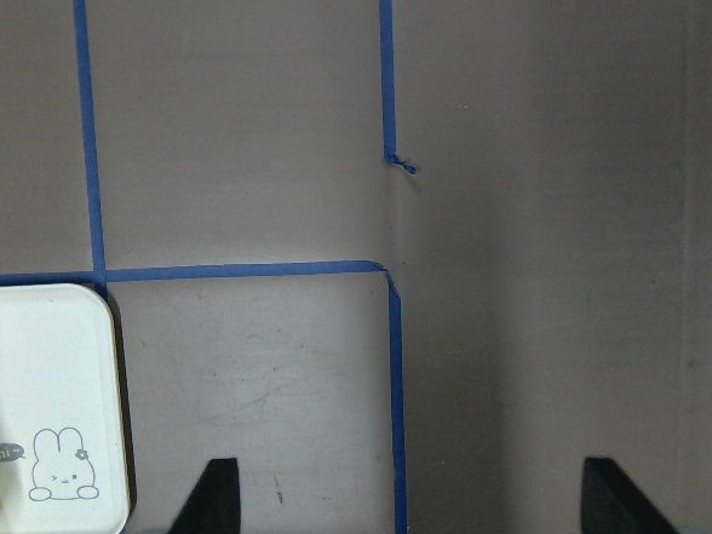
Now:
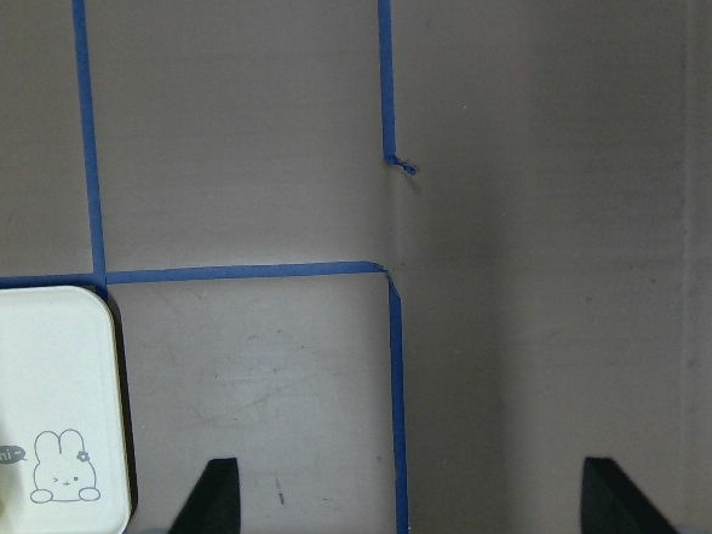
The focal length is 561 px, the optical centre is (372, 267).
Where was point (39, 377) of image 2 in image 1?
[38, 375]
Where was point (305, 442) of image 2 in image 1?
[304, 441]
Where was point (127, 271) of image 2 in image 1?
[127, 269]
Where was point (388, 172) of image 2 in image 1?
[388, 171]
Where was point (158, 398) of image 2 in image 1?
[157, 397]
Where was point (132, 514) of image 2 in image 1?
[131, 512]
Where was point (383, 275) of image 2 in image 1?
[383, 274]
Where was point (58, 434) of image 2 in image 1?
[57, 432]
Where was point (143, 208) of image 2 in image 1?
[143, 207]
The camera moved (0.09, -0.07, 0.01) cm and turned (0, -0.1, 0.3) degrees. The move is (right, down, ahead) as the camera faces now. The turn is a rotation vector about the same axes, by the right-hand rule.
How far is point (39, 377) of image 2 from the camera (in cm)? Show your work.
In image 1: (38, 375)
Lens distortion: small
Corrected for the turn = (38, 375) rotated by (0, 0.1, -0.3) degrees = (40, 377)
Parallax in x = 40 - 39 = 1 px, too small to triangulate
Estimated depth ≈ 46.4 cm
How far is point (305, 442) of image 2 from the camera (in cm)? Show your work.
In image 1: (304, 441)
Lens distortion: small
Corrected for the turn = (304, 441) rotated by (0, 0.1, -0.3) degrees = (306, 441)
Parallax in x = 306 - 305 = 1 px, too small to triangulate
Estimated depth ≈ 47.1 cm
